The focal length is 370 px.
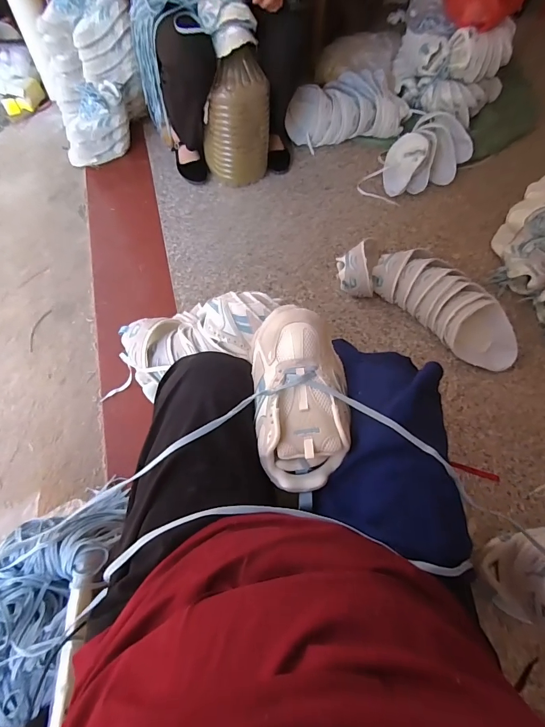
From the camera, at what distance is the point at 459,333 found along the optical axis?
967mm

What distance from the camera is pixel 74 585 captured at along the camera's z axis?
0.614 m

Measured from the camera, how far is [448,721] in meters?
0.193

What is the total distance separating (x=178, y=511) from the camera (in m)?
0.406

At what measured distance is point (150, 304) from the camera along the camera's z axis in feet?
3.328

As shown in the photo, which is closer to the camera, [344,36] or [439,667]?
[439,667]

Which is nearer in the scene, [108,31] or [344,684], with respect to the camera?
[344,684]

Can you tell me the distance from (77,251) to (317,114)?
35.09 inches

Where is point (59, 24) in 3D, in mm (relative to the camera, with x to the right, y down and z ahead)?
(-625, -995, 1093)

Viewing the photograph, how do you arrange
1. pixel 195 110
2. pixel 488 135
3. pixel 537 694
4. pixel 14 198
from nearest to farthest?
pixel 537 694 < pixel 195 110 < pixel 14 198 < pixel 488 135

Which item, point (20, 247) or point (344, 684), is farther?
point (20, 247)

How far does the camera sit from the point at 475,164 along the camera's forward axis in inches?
52.58

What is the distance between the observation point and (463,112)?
4.368ft

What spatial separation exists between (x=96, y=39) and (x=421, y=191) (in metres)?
1.090

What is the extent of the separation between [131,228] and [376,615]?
1.161 metres

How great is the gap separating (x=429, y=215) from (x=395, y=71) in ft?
1.989

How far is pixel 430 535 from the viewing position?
37.7 centimetres

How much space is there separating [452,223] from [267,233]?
1.959ft

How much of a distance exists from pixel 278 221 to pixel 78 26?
2.560 feet

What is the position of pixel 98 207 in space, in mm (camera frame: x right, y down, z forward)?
(-540, -484, 1155)

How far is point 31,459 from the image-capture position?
886 mm

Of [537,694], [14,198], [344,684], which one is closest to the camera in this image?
[344,684]

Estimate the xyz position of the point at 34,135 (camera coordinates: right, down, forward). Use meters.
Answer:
(-0.835, -0.800, 1.310)
